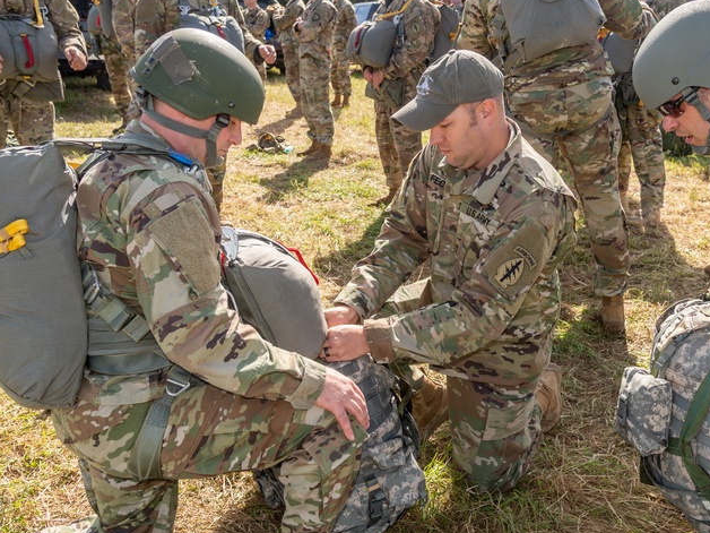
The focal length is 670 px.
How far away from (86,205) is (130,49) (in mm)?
7677

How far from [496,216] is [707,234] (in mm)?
4713

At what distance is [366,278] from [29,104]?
456 cm

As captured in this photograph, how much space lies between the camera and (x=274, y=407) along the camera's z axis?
2.44 m

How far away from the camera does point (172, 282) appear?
2.11 metres

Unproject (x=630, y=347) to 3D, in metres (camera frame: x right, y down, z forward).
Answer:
(1.91, 0.56, 4.52)

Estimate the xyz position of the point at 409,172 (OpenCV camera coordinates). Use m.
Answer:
(0.28, -0.48, 3.44)

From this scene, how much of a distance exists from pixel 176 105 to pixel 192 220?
0.41 metres

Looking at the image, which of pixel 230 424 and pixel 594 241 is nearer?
pixel 230 424

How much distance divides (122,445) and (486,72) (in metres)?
1.98

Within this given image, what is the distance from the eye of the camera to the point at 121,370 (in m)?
2.37

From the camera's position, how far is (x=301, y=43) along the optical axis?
32.5 ft

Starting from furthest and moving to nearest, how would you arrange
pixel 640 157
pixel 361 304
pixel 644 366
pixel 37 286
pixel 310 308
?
pixel 640 157
pixel 644 366
pixel 361 304
pixel 310 308
pixel 37 286

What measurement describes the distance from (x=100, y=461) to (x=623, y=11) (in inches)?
174

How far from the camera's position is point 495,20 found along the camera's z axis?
473 centimetres

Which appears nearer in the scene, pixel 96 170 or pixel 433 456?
pixel 96 170

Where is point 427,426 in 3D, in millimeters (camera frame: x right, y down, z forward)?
(414, 897, 3753)

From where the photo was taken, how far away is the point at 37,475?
11.1 feet

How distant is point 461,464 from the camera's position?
325 cm

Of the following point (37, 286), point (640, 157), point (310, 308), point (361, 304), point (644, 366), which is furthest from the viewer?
point (640, 157)

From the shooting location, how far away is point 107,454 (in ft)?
7.68

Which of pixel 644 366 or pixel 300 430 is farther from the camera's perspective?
pixel 644 366

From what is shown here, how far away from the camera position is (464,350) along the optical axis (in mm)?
2785
